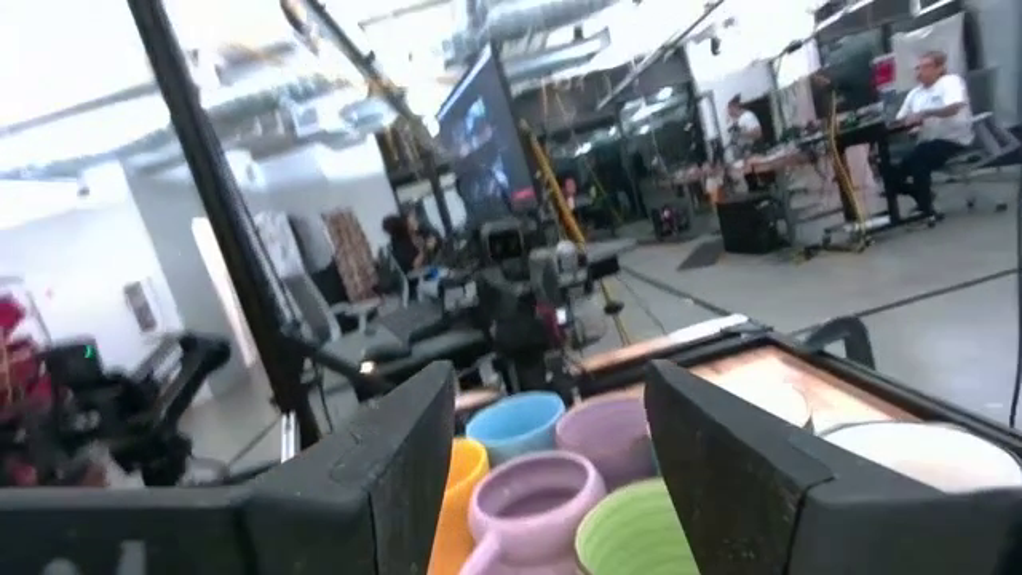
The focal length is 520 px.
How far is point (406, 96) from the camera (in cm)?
431.1
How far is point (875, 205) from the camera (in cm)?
458.5
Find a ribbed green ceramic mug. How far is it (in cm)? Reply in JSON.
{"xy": [629, 537], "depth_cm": 28.7}
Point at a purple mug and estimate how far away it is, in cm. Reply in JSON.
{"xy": [537, 494], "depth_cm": 35.6}
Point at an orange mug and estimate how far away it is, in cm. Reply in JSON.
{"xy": [470, 463], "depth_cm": 42.6}
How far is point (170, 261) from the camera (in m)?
3.946
